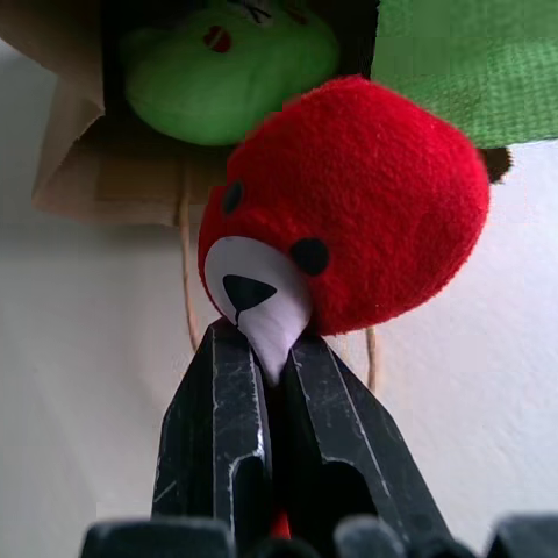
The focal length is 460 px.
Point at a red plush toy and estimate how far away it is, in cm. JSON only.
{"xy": [349, 212], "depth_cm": 6.8}
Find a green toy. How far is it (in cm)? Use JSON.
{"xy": [207, 78], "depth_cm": 17.0}
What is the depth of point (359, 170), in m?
0.067
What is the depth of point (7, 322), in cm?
18.3
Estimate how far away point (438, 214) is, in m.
0.067
